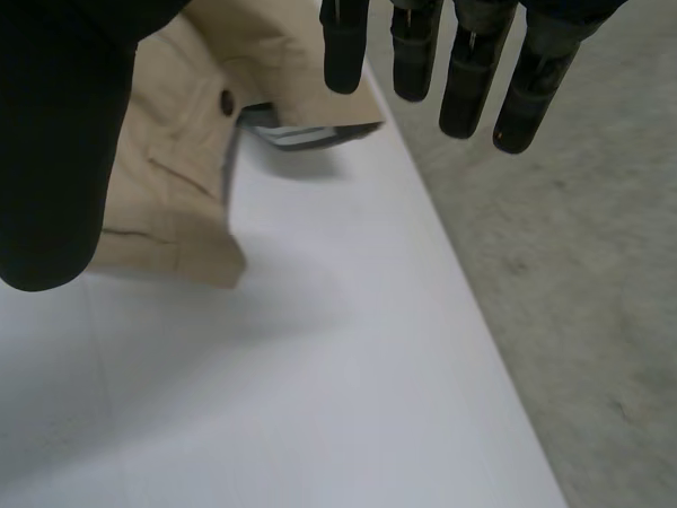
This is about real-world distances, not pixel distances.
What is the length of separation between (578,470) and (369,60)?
0.688 metres

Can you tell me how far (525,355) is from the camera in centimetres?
61.2

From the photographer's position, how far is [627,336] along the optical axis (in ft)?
1.791

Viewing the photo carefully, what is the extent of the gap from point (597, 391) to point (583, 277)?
0.143 meters

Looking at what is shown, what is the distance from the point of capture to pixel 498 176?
638 millimetres

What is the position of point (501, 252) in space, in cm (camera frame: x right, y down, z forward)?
(23.0, -0.2, 63.3)

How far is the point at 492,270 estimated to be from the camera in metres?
0.640

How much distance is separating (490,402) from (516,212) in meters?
0.259

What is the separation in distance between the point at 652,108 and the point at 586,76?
8.9 centimetres

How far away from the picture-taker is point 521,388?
0.612 m

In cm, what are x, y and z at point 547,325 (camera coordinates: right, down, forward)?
(27.8, 9.5, 59.7)

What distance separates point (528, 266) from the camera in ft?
2.008

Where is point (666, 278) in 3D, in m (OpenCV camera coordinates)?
(0.384, 0.028, 0.526)

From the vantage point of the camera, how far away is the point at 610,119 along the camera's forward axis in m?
0.560

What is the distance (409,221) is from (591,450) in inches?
14.53

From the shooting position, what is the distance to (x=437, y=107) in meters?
0.691

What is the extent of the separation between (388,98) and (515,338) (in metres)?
0.425

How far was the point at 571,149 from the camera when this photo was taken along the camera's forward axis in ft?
1.920
